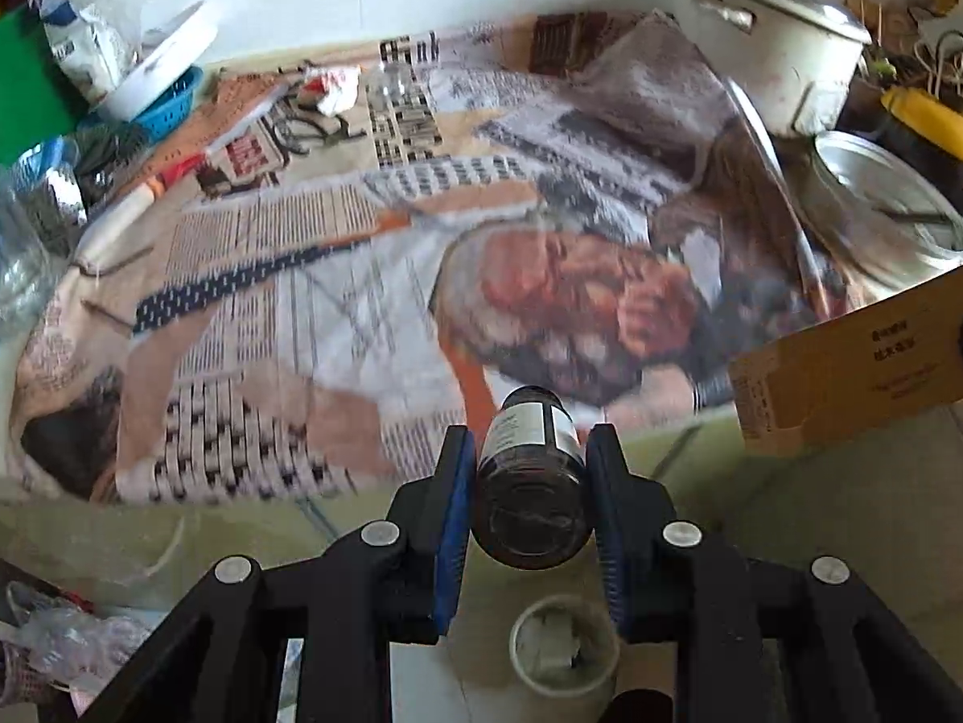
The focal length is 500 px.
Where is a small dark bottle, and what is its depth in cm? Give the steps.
Position in the image: (530, 483)
Opposite edges: (475, 478), (586, 478)
Apparent size = 586 − 475 = 111 px
Actual size ≈ 2.4 cm
Depth = focal length × actual size / apparent size = 500 × 2.4 / 111 = 10.8 cm
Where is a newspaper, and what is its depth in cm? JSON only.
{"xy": [339, 298], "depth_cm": 32.1}
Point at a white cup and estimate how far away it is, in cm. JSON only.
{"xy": [566, 644], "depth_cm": 71.9}
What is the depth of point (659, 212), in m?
0.428
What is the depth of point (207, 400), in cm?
25.5
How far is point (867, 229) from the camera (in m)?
0.399
